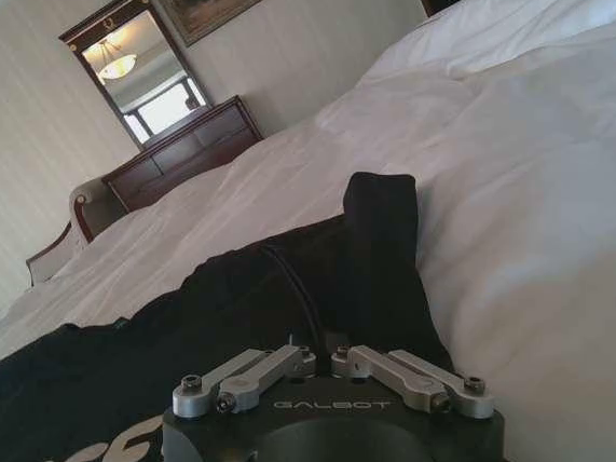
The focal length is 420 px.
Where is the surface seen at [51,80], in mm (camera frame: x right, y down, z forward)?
(-1972, -1157, 3208)

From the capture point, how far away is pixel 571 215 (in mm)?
219

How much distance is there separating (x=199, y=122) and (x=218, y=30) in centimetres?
82.4

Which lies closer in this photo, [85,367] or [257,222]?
[85,367]

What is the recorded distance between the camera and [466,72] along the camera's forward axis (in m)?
0.75

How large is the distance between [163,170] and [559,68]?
292.5 centimetres

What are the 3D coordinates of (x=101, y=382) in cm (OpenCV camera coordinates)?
(-16.0, 11.8, 32.0)

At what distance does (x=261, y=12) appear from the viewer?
3.22 metres

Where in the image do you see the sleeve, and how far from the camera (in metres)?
(379,229), 0.260 metres

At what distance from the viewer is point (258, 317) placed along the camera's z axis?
0.29 m

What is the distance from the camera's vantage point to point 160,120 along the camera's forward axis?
10.997 ft

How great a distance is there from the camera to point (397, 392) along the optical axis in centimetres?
13.2

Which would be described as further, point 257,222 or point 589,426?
point 257,222

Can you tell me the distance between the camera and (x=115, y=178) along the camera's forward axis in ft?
9.87

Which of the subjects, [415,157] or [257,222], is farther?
[257,222]

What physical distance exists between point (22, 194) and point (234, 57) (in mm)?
2075

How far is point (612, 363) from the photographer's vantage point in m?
0.15

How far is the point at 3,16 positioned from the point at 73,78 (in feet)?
1.96
